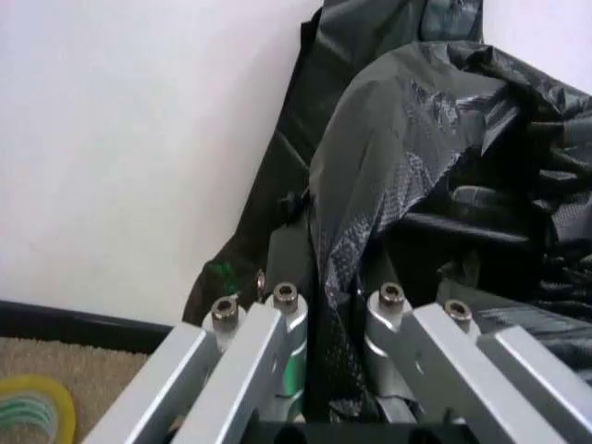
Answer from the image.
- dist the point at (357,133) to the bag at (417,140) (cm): 2
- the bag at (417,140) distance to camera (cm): 11
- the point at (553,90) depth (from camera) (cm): 16
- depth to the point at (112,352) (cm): 48
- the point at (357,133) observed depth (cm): 11
